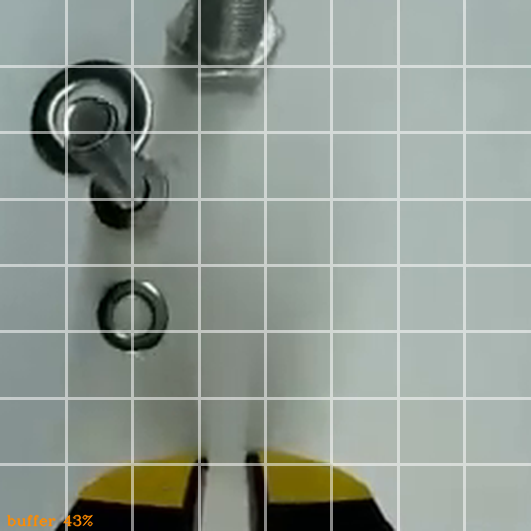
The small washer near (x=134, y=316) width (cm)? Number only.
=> 1.9
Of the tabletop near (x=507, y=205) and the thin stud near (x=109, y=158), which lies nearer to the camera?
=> thin stud
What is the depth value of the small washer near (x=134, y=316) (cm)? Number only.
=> 12.4
